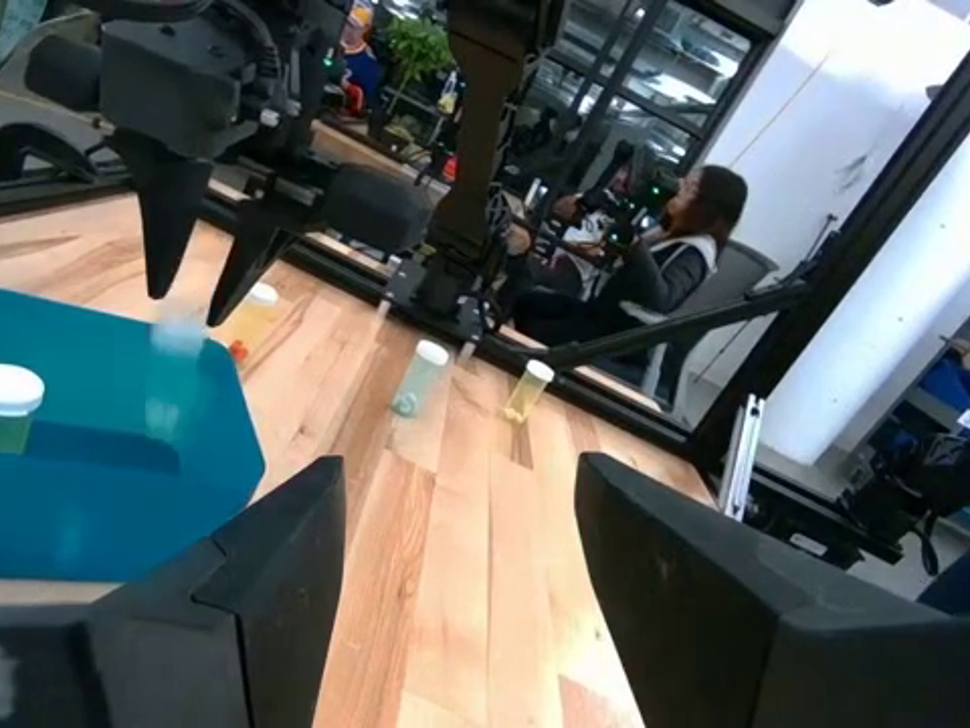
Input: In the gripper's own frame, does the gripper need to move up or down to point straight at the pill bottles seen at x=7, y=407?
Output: Move the gripper down.
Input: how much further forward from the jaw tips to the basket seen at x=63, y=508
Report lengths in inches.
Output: Looks like 4.9in.
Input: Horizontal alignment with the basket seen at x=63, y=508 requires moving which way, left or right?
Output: Pretty sure it's left.
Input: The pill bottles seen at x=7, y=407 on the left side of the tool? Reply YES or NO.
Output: YES
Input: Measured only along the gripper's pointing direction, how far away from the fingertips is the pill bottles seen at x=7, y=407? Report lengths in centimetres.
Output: 14.3cm from the fingertips.
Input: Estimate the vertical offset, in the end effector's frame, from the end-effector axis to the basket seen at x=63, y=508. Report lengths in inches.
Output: The gripper should go 3.2in down.
